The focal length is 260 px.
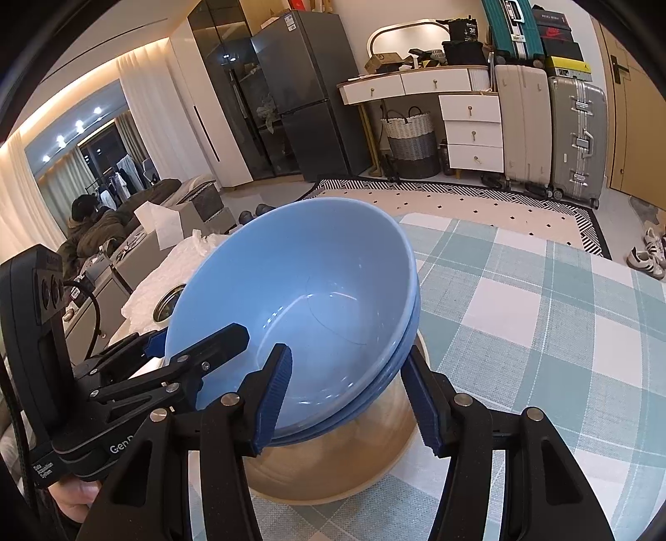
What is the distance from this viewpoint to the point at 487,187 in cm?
142.3

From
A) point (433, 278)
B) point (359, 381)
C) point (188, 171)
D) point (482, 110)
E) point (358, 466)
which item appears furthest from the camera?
point (188, 171)

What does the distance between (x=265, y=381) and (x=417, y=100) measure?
6.638ft

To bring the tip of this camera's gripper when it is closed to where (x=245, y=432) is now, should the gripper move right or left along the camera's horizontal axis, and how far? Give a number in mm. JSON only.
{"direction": "left", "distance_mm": 33}

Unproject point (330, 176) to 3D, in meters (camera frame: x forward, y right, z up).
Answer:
(2.106, -0.133, 0.988)

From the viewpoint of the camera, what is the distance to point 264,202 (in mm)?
2292

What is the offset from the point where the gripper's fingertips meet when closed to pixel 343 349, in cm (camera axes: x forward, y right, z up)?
(5.3, -0.3, -0.8)

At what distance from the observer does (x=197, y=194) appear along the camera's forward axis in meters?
1.361

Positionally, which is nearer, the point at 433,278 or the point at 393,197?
the point at 433,278

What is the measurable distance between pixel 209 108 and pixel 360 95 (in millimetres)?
1994

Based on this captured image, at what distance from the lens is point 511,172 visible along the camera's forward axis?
4.215 feet

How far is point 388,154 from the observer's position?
6.070 ft

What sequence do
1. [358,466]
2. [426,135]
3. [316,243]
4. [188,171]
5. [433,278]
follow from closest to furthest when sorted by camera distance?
[358,466] < [316,243] < [433,278] < [426,135] < [188,171]

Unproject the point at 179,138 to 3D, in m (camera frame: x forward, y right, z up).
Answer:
(2.261, -2.069, 1.863)

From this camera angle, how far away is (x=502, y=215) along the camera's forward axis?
1.178 metres

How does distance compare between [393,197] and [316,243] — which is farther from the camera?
[393,197]

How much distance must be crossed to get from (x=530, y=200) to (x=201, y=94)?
342.6cm

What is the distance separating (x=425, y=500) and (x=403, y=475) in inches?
1.21

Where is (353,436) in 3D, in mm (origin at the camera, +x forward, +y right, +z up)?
(180, 6, -119)

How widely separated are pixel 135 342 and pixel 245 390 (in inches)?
5.29

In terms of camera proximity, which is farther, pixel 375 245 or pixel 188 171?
pixel 188 171

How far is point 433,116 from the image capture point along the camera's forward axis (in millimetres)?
1487

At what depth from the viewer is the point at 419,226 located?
0.399 metres

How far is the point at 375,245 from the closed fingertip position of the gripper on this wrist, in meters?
0.085

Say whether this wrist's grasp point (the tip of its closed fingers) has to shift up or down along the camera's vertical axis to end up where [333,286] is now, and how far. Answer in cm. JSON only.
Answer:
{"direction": "up", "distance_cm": 3.8}

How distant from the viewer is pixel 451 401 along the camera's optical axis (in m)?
0.078

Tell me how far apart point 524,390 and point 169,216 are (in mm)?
1289
